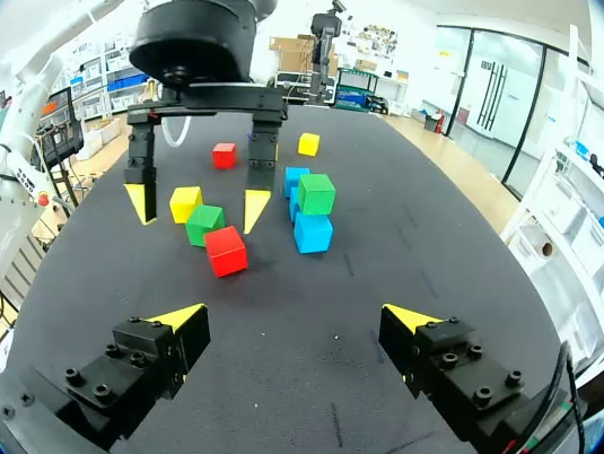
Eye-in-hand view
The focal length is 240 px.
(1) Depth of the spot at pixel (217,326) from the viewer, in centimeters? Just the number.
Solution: 16.8
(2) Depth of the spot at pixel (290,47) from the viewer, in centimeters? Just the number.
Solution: 300.5
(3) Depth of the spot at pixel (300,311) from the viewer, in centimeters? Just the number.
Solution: 18.9
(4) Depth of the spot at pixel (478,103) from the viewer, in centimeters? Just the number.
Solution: 286.3
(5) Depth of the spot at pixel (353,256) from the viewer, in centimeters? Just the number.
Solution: 24.2
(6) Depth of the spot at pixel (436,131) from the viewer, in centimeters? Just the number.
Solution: 372.3
